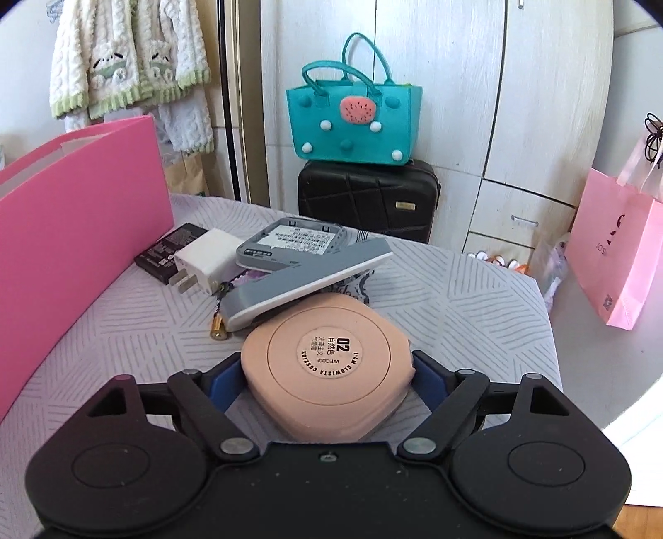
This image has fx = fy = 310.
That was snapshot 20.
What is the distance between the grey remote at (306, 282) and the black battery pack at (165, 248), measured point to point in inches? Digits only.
6.3
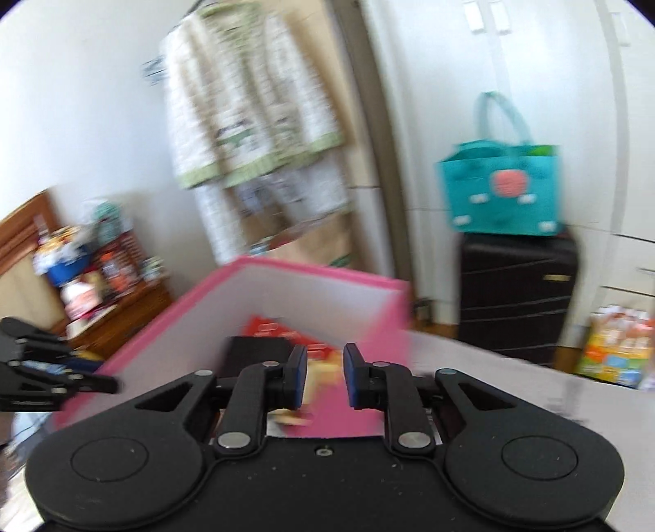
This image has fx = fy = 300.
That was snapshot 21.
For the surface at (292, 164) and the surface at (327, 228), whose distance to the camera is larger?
surface at (327, 228)
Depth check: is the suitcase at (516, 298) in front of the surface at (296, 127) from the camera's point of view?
yes
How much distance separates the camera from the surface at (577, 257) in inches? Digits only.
21.9
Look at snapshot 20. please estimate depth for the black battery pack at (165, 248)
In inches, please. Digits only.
9.2
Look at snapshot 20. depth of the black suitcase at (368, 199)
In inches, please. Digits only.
29.1
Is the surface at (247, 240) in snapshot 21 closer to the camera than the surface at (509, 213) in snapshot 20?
no
